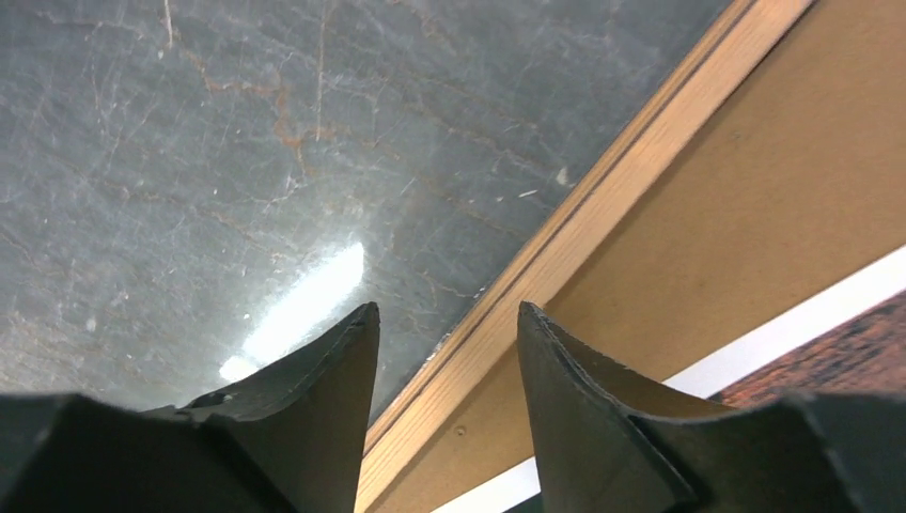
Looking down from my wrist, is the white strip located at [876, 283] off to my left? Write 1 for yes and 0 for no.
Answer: 0
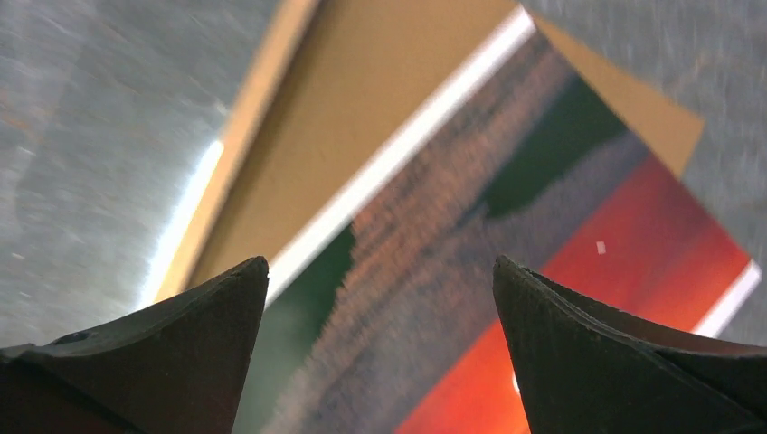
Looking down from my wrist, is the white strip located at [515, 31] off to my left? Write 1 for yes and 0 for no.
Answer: 0
